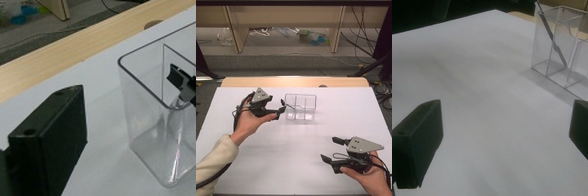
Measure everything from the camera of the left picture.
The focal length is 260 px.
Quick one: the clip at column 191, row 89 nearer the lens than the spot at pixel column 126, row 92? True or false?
true
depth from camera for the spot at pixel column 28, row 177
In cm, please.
7 centimeters
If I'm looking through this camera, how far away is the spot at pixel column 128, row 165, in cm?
23 centimeters
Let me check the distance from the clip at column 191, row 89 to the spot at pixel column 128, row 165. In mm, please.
148 millimeters
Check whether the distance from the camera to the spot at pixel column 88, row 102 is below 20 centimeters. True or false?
false
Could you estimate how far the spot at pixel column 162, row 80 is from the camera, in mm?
208 millimeters
